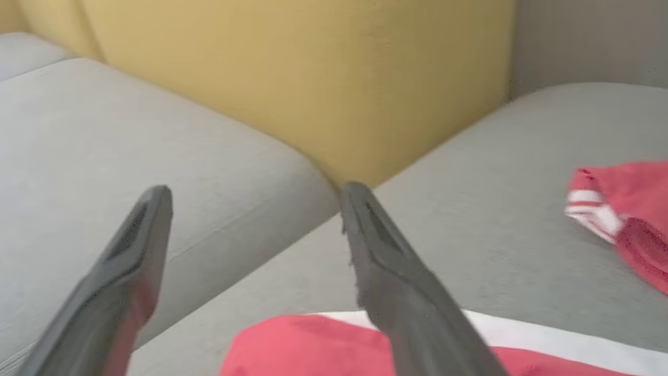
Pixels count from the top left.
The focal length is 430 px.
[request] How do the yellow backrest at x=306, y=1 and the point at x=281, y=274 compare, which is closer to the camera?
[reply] The point at x=281, y=274
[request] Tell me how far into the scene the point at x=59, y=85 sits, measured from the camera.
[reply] 908 millimeters
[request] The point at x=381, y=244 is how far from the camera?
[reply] 89 millimeters
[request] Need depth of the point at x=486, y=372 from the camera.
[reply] 66 millimeters
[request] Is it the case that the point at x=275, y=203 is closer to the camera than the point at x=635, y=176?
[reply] Nope
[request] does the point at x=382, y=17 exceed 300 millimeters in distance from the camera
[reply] Yep
